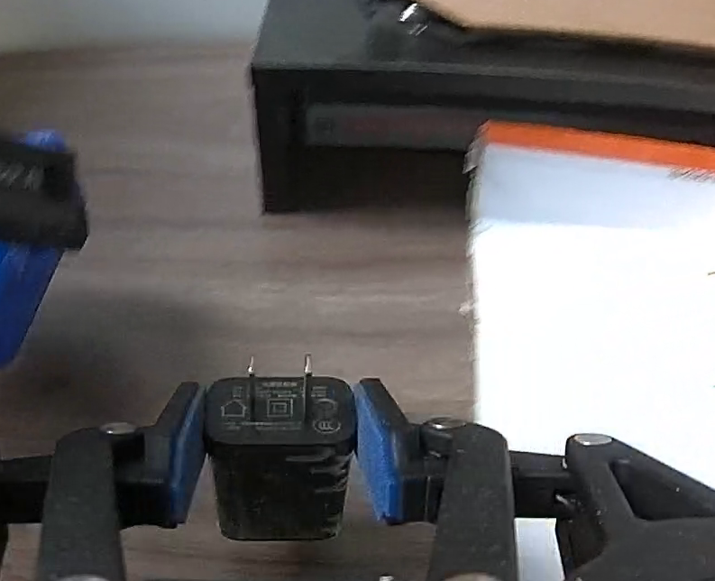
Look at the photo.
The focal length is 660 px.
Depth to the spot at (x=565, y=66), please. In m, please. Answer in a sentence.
The spot at (x=565, y=66) lies at roughly 0.269 m from the camera.
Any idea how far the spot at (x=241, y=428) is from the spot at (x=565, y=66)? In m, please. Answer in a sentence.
Measured in 3D, the distance from the spot at (x=241, y=428) to the spot at (x=565, y=66) is 0.217 m.
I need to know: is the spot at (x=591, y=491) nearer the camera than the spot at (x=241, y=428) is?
Yes.
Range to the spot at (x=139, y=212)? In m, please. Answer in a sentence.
The z-distance from the camera to the spot at (x=139, y=212) is 0.311 m.
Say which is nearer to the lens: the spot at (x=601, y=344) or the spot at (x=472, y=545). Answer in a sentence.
Between the spot at (x=601, y=344) and the spot at (x=472, y=545), the one closer to the camera is the spot at (x=472, y=545).
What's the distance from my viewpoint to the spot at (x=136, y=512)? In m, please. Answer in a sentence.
The distance between the lens and the spot at (x=136, y=512) is 0.097 m.
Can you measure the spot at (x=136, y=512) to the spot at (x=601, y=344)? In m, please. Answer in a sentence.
The spot at (x=601, y=344) lies at a distance from the spot at (x=136, y=512) of about 0.207 m.
